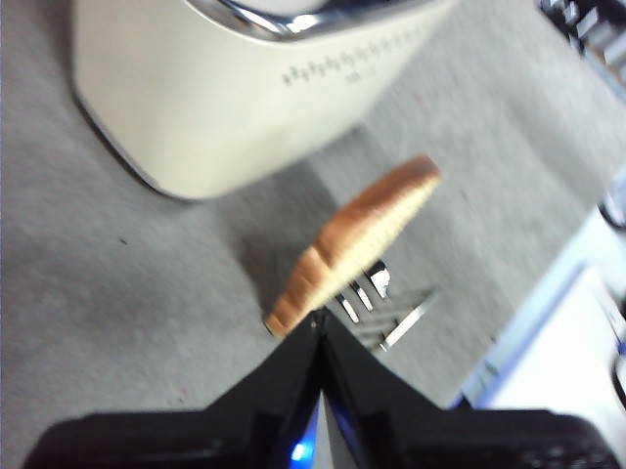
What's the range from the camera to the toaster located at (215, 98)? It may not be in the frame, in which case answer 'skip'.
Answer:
23.2 cm
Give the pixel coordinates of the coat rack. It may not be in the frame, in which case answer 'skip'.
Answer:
skip
